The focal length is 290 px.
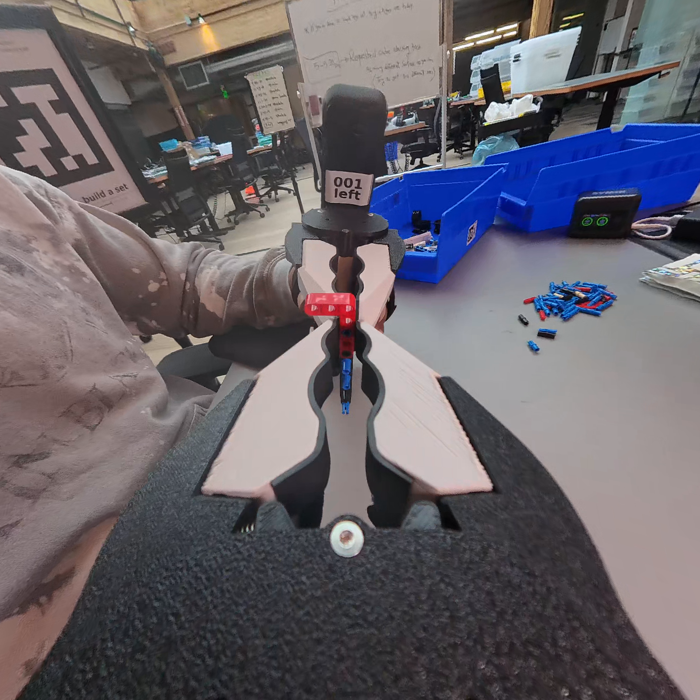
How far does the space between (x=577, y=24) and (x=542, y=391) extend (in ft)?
25.858

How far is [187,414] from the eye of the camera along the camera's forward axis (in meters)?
0.302

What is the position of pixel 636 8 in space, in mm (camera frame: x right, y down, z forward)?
(4015, -4792, 4122)

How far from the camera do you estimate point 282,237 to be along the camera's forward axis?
133.75 inches

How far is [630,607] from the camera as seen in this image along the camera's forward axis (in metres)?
0.149

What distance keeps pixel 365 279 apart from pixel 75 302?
0.270 m

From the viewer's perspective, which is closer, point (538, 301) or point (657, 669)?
point (657, 669)

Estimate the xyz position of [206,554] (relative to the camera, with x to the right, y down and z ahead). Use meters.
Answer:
(-0.024, 0.035, 0.049)

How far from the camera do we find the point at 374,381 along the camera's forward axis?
0.102m

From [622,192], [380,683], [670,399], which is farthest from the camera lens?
[622,192]

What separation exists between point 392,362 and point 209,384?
1.568 ft

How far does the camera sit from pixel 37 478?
8.04 inches

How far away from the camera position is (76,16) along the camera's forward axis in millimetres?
4191

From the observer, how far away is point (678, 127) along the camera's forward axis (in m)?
0.497

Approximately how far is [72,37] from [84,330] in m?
7.117

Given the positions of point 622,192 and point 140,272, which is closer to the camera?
point 140,272

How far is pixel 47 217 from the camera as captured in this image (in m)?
0.278

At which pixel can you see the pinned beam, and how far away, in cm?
(345, 373), 15.4 cm
